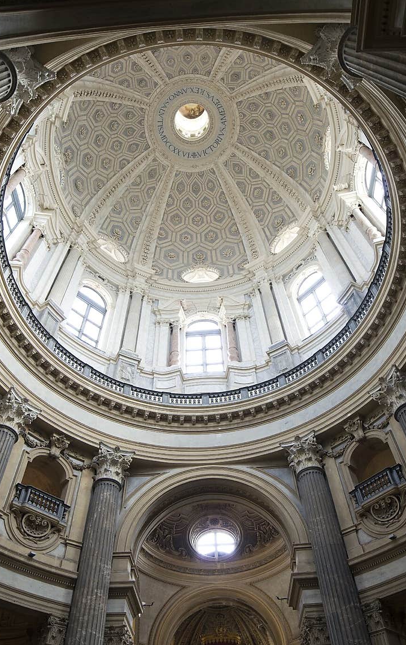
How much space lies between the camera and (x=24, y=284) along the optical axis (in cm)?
1939

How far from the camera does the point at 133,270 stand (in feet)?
86.9

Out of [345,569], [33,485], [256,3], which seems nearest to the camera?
[256,3]

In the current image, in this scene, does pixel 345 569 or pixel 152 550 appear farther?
pixel 152 550

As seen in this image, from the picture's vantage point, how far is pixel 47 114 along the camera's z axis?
2246 cm

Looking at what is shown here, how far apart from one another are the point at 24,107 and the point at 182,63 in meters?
18.9

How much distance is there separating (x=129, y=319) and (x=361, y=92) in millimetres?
14787

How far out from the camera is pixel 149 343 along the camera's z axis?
23.3 meters

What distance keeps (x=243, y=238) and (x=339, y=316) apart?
1043cm

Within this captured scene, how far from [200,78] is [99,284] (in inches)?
514

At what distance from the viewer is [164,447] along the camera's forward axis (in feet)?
56.1

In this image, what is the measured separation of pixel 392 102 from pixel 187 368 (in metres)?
14.5

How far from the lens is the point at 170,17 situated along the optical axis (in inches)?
311

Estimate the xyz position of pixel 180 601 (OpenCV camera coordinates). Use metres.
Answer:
(-0.90, 11.15, 20.04)

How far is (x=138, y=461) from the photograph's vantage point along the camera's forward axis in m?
16.5

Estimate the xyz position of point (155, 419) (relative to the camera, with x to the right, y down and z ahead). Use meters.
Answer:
(-1.65, 3.39, 17.76)

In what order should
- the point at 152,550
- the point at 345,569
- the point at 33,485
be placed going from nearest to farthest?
the point at 345,569 < the point at 33,485 < the point at 152,550

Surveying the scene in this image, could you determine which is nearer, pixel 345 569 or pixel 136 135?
pixel 345 569

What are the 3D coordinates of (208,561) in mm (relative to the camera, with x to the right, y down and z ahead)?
(207, 9839, 20685)

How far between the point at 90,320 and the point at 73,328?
143cm

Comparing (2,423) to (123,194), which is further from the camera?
(123,194)

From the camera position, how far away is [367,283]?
1878 centimetres

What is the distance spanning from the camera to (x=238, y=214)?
95.7ft
